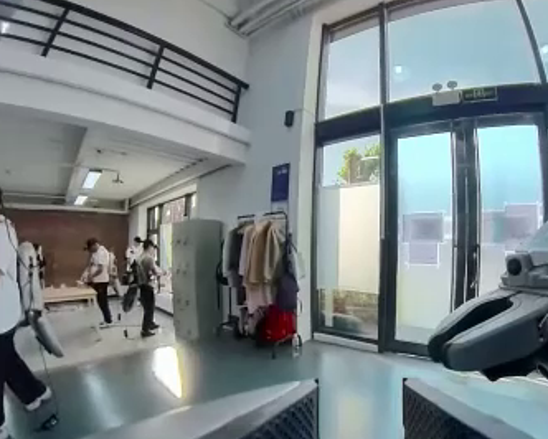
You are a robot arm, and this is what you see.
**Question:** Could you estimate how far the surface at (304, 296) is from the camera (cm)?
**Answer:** 270.4 cm

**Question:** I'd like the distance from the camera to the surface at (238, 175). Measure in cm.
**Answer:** 357.4 cm

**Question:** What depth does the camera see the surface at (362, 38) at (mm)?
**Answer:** 2737 mm

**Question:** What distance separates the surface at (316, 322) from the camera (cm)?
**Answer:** 275.3 cm

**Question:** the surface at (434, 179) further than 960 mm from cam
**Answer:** Yep

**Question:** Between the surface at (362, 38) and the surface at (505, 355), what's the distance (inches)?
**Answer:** 144.1 in

